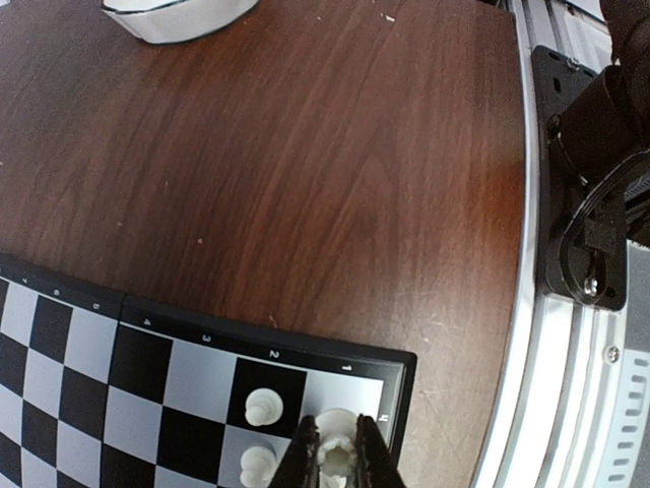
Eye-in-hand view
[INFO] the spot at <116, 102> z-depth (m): 0.192
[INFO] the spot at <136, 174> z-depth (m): 0.179
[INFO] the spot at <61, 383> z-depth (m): 0.132
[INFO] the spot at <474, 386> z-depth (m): 0.155
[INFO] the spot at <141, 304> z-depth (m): 0.145
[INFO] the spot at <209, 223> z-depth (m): 0.172
